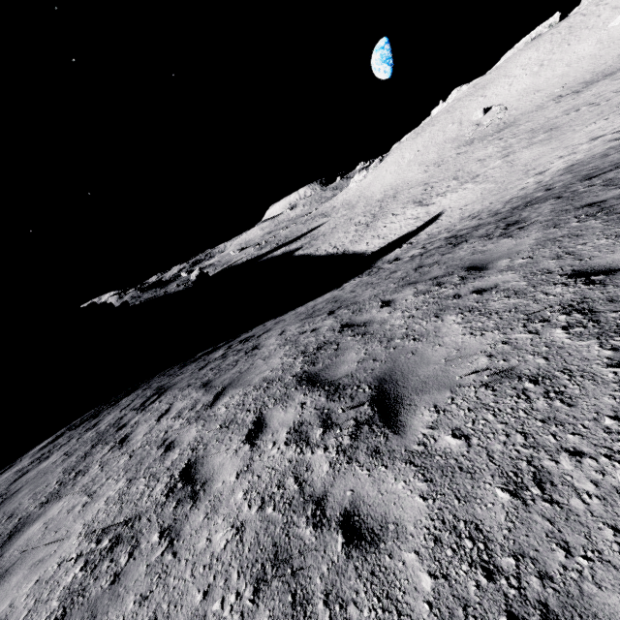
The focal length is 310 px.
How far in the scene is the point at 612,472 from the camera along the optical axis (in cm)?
185

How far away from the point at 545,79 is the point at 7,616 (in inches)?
2842

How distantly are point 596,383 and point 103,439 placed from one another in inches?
389

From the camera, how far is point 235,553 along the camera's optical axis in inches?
105

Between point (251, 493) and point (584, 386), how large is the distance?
10.4 ft

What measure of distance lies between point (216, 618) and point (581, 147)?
2727cm

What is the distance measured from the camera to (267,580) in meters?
2.30

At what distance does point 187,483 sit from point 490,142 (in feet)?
174

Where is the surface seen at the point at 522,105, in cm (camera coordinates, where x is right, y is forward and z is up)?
(3329, 4853, 3208)

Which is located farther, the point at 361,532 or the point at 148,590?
the point at 148,590

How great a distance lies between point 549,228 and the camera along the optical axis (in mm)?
6371

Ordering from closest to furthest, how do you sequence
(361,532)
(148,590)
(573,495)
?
(573,495) < (361,532) < (148,590)

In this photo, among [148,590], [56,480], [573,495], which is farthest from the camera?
[56,480]

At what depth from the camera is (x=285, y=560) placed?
93.5 inches

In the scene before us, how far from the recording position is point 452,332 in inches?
166

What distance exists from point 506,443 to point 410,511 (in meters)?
0.89

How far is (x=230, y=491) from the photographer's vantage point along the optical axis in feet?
11.3

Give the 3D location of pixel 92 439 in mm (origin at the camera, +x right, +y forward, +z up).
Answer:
(-5958, 8492, -3543)

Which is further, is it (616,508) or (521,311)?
(521,311)

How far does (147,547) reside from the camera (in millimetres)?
3273

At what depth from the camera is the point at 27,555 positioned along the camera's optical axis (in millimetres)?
4383

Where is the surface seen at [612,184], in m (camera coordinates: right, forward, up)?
(7.34, 7.52, 3.04)

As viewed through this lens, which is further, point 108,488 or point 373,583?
point 108,488
